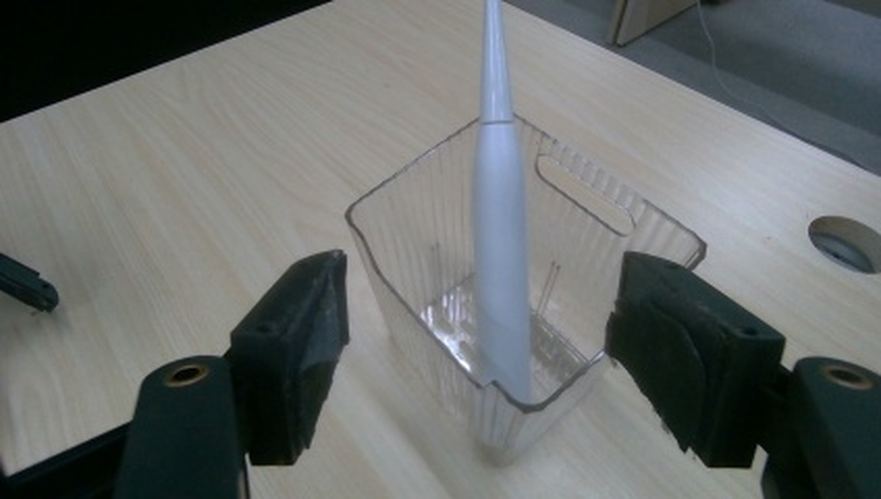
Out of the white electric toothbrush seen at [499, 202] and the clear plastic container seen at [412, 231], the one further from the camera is the clear plastic container.
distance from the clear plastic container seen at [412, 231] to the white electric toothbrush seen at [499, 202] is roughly 5 centimetres
